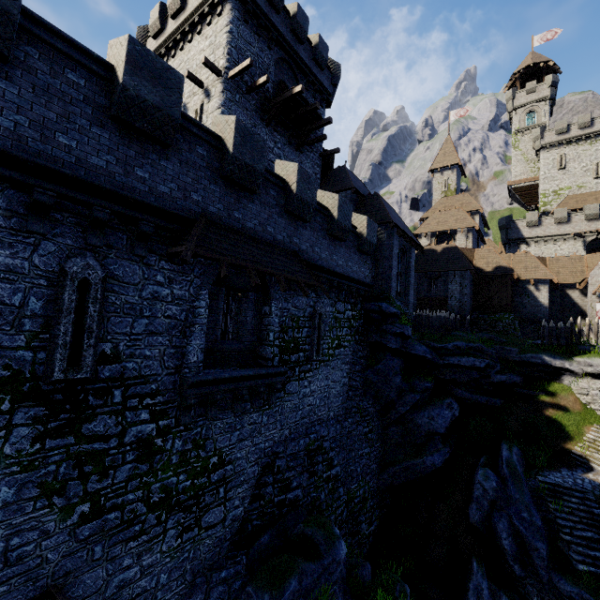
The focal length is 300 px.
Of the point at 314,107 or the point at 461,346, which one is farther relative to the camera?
the point at 461,346

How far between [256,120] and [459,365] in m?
20.3

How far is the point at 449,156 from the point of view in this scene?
1639 inches

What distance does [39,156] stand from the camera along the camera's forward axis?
5.75 m

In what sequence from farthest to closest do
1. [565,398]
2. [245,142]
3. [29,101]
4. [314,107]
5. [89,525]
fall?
1. [565,398]
2. [314,107]
3. [245,142]
4. [89,525]
5. [29,101]

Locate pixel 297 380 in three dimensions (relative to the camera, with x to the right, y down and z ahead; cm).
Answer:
(-10, 341, 1278)

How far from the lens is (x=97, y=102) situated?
21.3ft

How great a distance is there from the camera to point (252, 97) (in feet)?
59.5

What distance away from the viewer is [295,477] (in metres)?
12.1

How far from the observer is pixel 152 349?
7.88 m

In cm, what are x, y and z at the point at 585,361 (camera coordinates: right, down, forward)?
(1951, 420, 2050)

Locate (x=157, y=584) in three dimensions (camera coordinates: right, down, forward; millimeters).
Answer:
(-3810, 7632, 8047)

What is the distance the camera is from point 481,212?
35.2 meters

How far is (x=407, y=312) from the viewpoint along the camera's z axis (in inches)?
878

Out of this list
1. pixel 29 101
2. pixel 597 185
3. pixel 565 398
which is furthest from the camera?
pixel 597 185

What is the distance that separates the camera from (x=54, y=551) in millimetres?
6297

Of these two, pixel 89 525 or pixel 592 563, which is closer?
pixel 89 525

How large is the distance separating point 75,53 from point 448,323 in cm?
2618

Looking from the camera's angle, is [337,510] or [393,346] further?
[393,346]

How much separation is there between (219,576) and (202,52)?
2542cm

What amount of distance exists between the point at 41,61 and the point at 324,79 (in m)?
22.9

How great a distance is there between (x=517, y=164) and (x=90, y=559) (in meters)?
66.9

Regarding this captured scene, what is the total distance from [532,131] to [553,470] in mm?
55627
